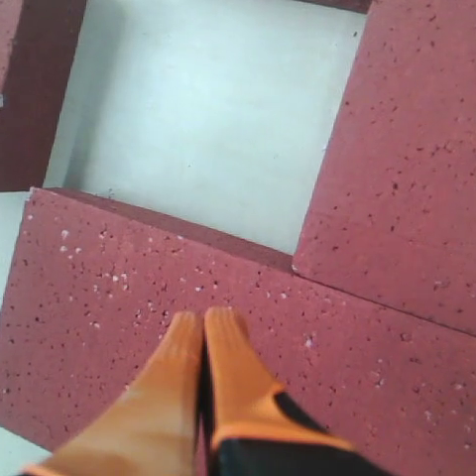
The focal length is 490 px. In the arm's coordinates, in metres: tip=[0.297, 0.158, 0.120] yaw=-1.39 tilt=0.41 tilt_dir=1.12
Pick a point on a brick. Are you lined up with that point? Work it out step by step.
Brick: pixel (429, 397)
Spot straight below the gripper: (272, 275)
Error right in the picture ≈ 0.062 m
Error up in the picture ≈ -0.041 m
Picture right, in the arm's axes = (cos(yaw), sin(yaw)) = (cos(-1.39), sin(-1.39)) = (0.180, -0.984)
Picture up, in the arm's axes = (-sin(yaw), cos(yaw)) = (0.984, 0.180)
Move = error right * picture right + error up * picture up = 0.062 * (0.180, -0.984) + (-0.041) * (0.984, 0.180) = (-0.029, -0.068) m
Goal = tip + move = (0.297, 0.158) + (-0.029, -0.068) = (0.268, 0.090) m
Length of the move = sqrt((-0.029)^2 + (-0.068)^2) = 0.074 m
Lined up (within 0.02 m)? 0.074 >= 0.02, so no
